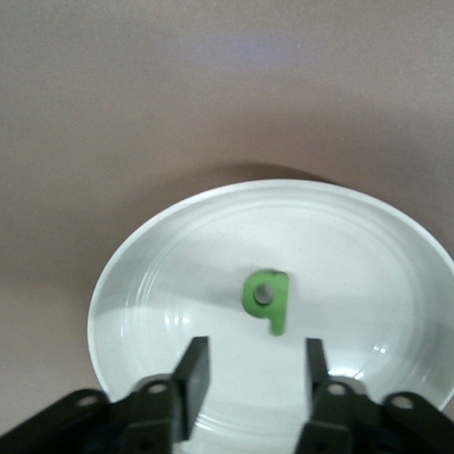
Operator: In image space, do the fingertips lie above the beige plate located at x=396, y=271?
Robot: no
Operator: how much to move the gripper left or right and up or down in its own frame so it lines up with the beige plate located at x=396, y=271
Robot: right: 0.069 m; up: 0.032 m
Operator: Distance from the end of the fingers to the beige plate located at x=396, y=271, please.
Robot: about 0.082 m
